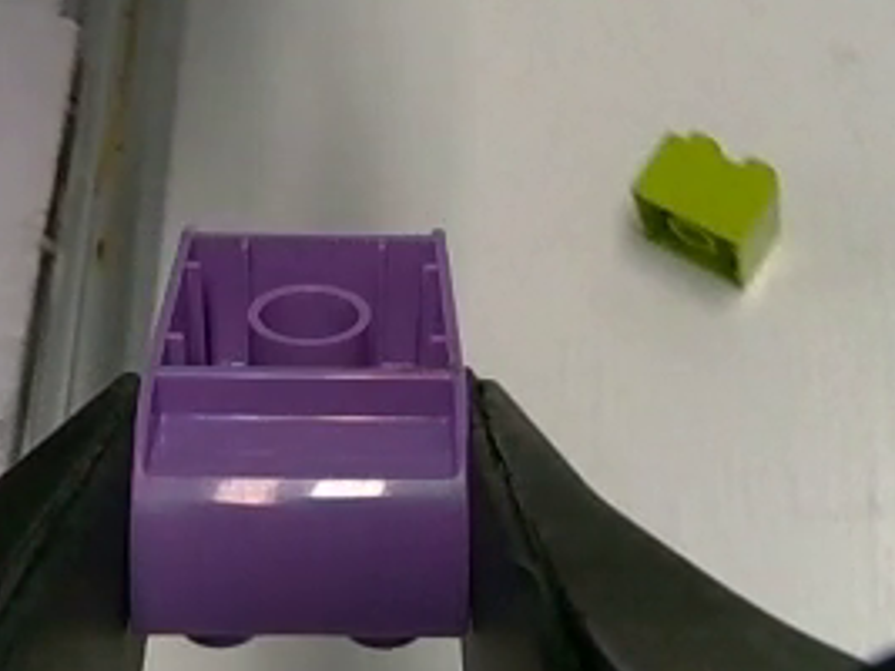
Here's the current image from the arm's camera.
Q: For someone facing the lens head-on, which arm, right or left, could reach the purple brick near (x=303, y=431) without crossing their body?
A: right
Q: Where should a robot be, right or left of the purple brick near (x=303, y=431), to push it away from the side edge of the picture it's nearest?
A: left
